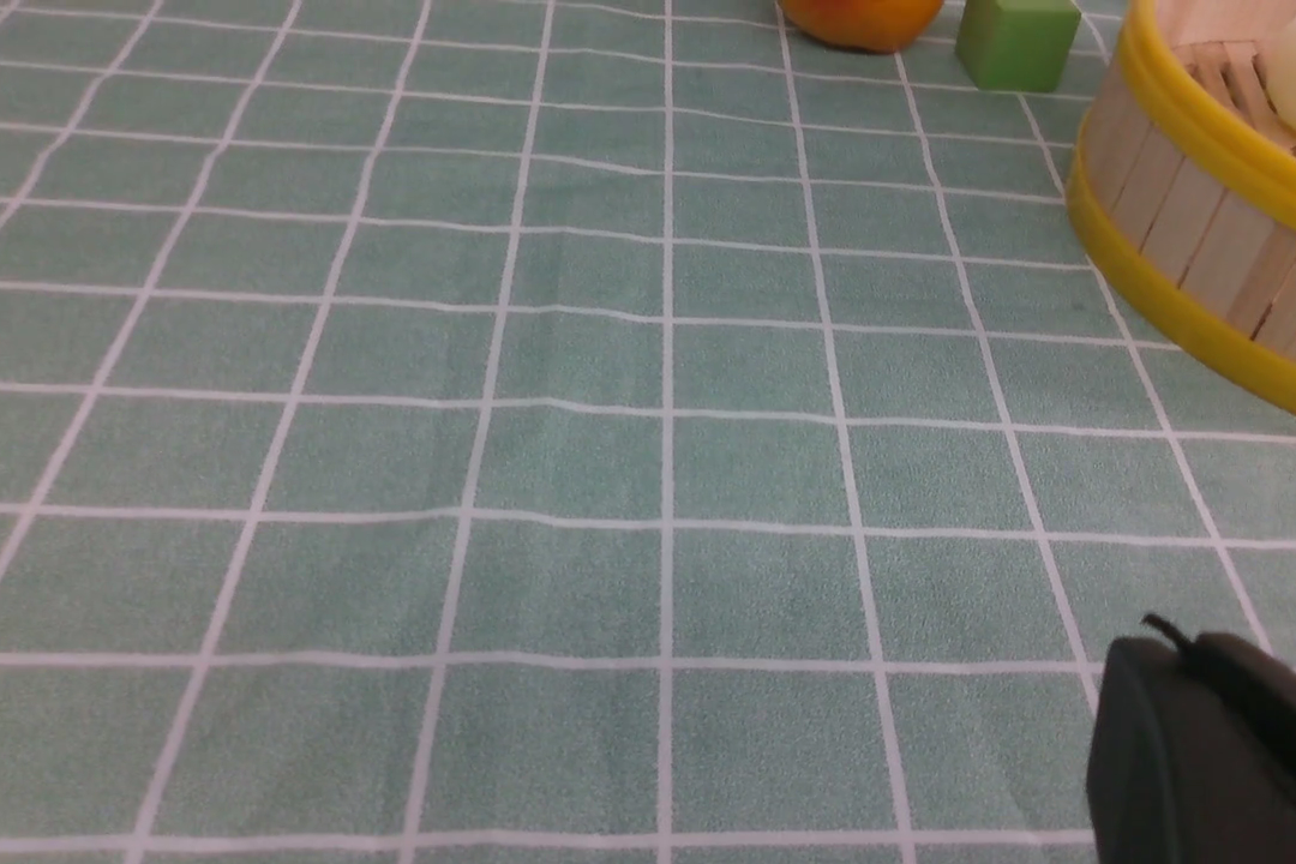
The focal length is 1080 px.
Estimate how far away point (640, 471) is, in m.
0.28
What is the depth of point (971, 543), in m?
0.27
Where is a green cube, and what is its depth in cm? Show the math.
Position in the image: (1012, 46)
Opposite edges: (957, 46), (1071, 46)
Apparent span = 1071 - 957 = 114 px
True span ≈ 4.6 cm
Depth = focal length × true span / apparent span = 1080 × 4.6 / 114 = 43.6 cm
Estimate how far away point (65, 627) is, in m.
0.23
